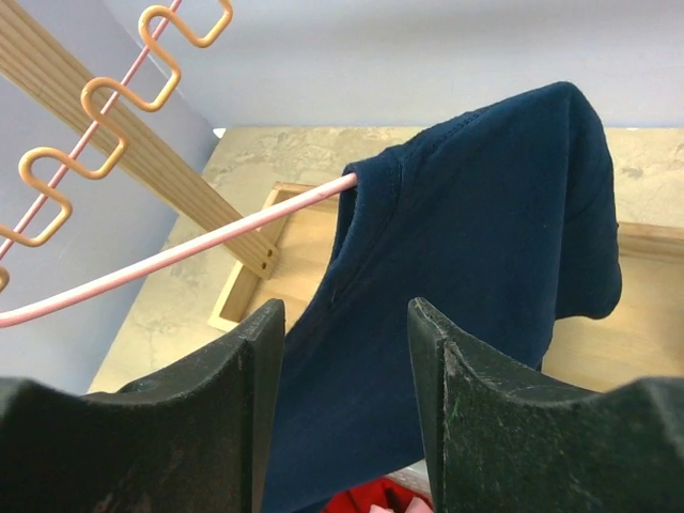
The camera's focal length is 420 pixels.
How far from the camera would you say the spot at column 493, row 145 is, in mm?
171mm.
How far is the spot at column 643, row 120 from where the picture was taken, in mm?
518mm.
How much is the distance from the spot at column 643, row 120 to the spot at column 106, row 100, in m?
0.604m.
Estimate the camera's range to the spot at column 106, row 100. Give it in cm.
36.7cm.
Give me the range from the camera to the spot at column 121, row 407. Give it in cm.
4.5cm.
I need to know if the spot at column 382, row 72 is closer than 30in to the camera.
Yes.
